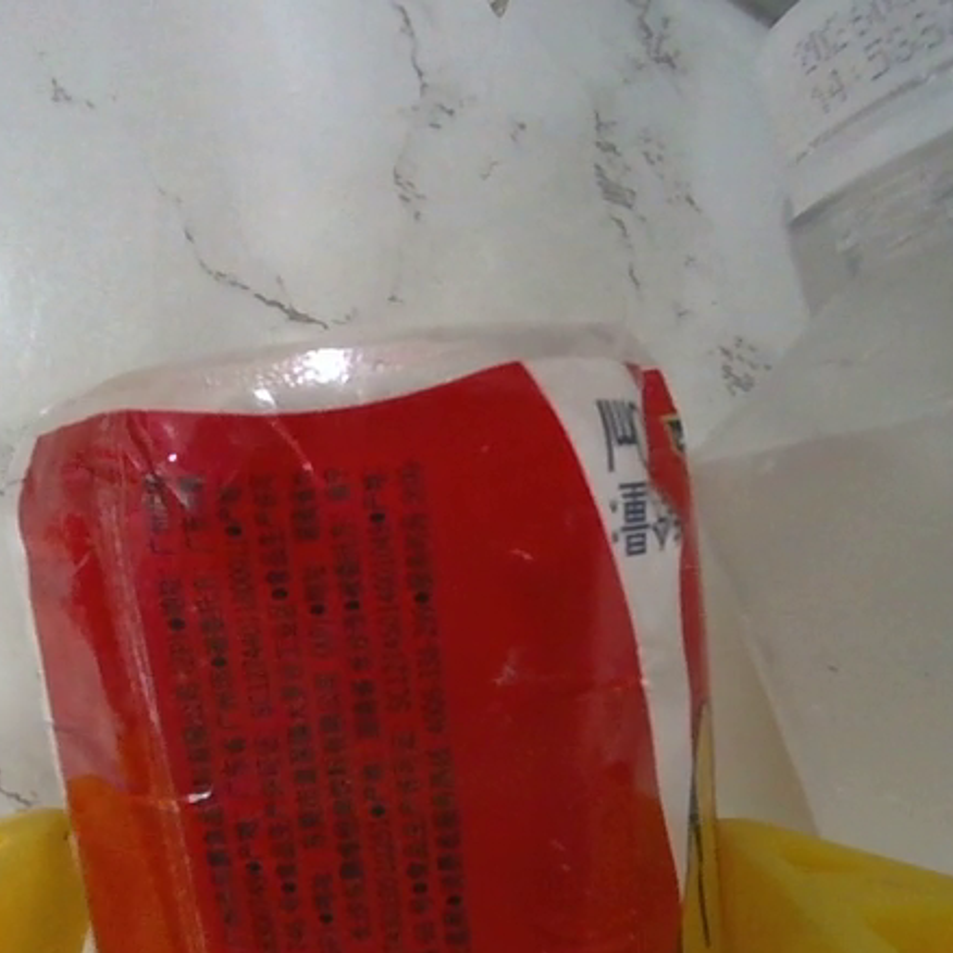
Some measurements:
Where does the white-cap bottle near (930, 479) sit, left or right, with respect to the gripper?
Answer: Right.
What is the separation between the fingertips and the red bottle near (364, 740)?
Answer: 35 millimeters.
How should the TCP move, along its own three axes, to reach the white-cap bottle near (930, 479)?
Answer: Right 73 millimeters; up 30 millimeters; forward 39 millimeters.
